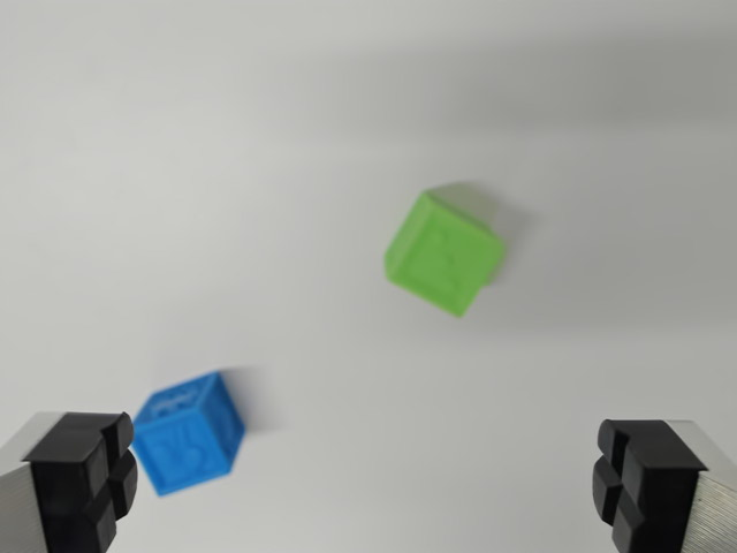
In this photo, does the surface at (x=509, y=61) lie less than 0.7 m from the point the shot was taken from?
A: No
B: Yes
B
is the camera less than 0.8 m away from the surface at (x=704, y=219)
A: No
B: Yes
B
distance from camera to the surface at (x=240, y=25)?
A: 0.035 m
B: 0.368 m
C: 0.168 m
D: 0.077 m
B
